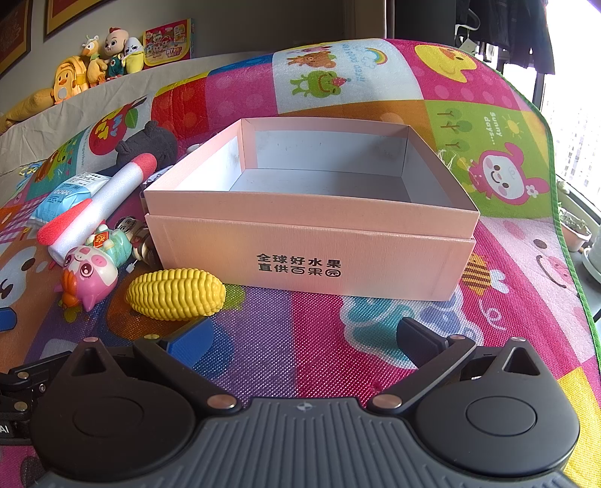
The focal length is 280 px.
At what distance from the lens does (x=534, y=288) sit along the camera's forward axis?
174 millimetres

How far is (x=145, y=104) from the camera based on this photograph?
35.7 centimetres

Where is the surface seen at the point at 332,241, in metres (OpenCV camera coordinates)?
(0.015, -0.006, 0.149)

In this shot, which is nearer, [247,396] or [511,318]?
[247,396]

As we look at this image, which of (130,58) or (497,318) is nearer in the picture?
(497,318)

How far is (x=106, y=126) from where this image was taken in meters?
0.374

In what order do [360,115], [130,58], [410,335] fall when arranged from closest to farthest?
[410,335] < [360,115] < [130,58]

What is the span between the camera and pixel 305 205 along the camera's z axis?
0.459 feet

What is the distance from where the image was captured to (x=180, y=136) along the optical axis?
35.5 centimetres

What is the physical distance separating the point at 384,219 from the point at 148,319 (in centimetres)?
15.3

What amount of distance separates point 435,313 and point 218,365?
0.434 ft

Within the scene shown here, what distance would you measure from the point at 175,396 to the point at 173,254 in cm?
13.6

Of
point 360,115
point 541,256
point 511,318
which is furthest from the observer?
point 360,115

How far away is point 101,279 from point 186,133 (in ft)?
0.919

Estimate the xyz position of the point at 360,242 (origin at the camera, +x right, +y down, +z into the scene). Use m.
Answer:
(0.030, -0.005, 0.148)

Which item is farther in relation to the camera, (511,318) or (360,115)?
(360,115)

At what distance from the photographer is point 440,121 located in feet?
1.040

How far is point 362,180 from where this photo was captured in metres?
0.302

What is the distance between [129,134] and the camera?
36.2 centimetres

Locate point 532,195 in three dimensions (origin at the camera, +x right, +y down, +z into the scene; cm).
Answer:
(31.3, -7.9, 28.3)

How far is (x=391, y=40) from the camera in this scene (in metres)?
0.371

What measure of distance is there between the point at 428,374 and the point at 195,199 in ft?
0.456

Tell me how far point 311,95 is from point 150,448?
382 millimetres
